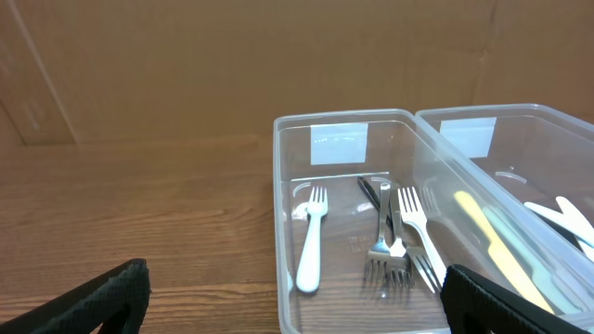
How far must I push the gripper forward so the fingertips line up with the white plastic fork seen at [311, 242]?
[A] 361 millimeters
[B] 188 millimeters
B
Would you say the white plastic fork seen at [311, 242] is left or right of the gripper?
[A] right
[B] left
A
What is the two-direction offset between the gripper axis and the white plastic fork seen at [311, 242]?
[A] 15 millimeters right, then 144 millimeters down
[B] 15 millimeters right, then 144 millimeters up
A
